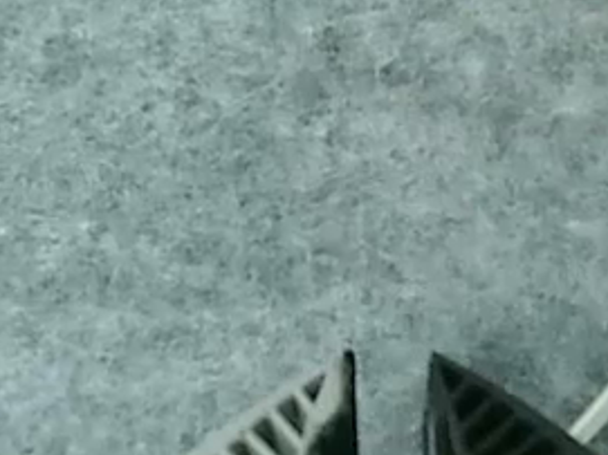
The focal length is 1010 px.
how far behind point [279, 453], depth-wise, is point [413, 368]?
Approximately 3.6cm
distance camera point [270, 182]
Approximately 15.5cm
Report the depth value at point [373, 263].
Approximately 14.9cm
